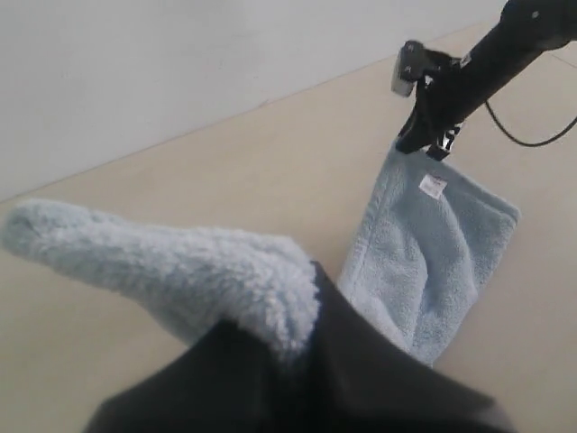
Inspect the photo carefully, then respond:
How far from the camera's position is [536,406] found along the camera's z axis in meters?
0.461

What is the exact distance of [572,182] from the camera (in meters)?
0.674

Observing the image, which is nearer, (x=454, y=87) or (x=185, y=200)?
(x=454, y=87)

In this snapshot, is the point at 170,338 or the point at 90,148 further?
the point at 90,148

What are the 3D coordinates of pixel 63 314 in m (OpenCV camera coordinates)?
(-0.286, 0.151, 0.575)

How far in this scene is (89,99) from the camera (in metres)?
0.685

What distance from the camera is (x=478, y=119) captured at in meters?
0.790

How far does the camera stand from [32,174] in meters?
0.717

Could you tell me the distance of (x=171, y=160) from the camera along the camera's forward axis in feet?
2.520

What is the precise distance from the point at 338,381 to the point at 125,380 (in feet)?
1.711

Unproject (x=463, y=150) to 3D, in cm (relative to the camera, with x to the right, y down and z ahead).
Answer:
(29.3, -7.6, 73.7)

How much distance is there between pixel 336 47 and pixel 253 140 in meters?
0.254

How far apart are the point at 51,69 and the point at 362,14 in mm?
543

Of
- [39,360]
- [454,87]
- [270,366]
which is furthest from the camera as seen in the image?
[39,360]

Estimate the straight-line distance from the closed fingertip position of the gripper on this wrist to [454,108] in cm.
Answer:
41.8

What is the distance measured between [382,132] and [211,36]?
1.083ft

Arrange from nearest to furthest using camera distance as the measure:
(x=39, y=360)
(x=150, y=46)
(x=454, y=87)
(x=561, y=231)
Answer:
(x=454, y=87) → (x=39, y=360) → (x=561, y=231) → (x=150, y=46)

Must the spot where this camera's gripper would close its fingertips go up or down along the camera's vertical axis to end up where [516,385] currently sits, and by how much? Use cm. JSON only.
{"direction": "down", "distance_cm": 16.9}

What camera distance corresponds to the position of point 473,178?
0.693 meters

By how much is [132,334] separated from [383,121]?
0.540m

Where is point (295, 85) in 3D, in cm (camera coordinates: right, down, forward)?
(1.7, -21.8, 87.2)

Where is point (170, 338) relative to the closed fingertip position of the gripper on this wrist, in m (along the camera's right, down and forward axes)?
(-0.142, 0.141, 0.422)

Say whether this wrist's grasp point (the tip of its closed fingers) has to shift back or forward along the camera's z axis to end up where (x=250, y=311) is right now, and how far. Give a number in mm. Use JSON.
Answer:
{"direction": "back", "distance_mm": 32}

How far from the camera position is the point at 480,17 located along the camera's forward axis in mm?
1018

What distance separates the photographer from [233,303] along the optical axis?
92 mm

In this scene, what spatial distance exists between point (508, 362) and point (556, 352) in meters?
0.056
